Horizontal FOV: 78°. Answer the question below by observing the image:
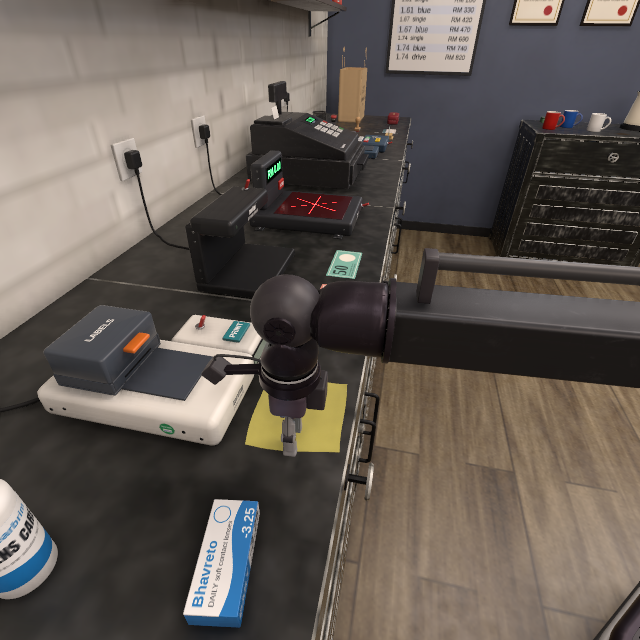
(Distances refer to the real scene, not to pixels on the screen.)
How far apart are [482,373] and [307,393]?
5.765 ft

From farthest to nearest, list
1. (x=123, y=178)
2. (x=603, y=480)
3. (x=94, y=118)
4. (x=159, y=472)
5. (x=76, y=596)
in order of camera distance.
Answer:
(x=603, y=480), (x=123, y=178), (x=94, y=118), (x=159, y=472), (x=76, y=596)

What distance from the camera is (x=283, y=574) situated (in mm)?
406

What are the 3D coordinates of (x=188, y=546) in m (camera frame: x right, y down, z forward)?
(-0.143, 0.246, 0.427)

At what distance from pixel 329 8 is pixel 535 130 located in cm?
143.3

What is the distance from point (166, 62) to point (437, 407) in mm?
1615

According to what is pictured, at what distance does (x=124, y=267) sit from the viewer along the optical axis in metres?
0.94

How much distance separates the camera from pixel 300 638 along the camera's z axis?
363mm

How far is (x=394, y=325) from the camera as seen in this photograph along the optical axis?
1.152 feet

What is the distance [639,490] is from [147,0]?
220.3cm

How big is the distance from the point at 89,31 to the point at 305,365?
895 mm

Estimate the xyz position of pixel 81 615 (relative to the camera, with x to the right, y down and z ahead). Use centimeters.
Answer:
(-22.7, 28.2, 37.5)

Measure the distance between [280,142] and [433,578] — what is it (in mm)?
1524

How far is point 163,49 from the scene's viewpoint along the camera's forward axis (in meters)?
1.05

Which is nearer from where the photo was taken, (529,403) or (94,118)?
(94,118)

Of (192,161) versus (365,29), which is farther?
(365,29)

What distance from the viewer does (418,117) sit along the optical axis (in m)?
2.95

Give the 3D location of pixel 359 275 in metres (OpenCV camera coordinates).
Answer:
(0.093, -0.104, 0.922)

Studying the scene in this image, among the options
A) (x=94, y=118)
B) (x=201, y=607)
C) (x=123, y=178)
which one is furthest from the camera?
(x=123, y=178)

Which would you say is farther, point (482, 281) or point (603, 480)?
point (482, 281)

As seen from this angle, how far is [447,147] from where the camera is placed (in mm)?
3021

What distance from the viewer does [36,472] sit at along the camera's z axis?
497 mm

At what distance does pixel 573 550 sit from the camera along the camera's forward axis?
1.29 meters
